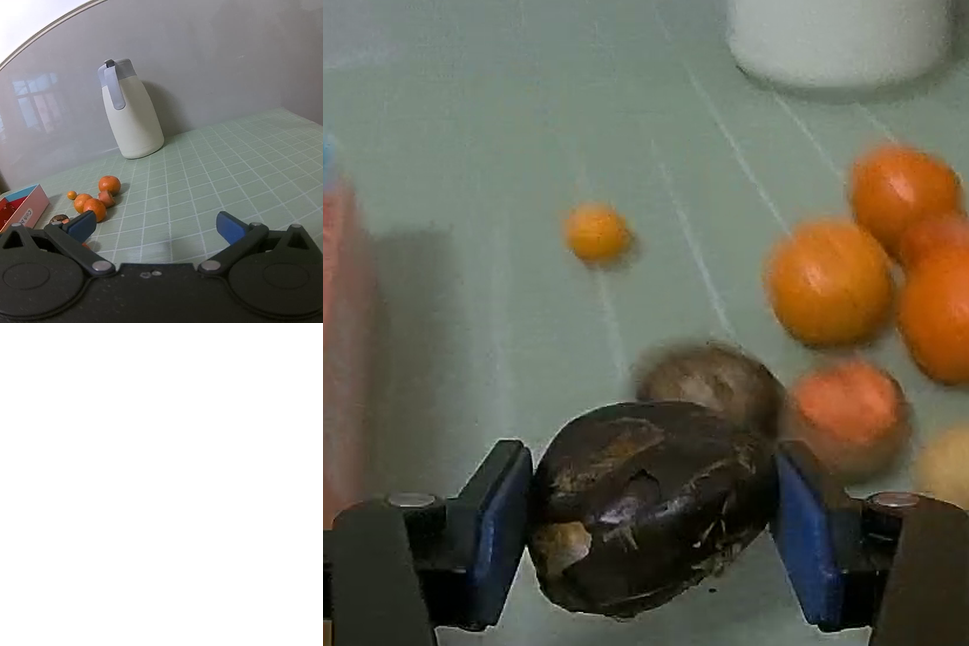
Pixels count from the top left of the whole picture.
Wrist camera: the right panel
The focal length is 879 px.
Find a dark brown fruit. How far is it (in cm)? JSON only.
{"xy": [649, 503], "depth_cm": 12.1}
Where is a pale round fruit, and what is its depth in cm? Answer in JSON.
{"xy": [968, 468], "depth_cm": 19.6}
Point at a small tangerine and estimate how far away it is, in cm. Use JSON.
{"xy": [596, 234], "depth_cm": 32.5}
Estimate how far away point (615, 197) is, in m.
0.38
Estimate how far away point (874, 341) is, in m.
0.28
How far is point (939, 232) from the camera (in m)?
0.28
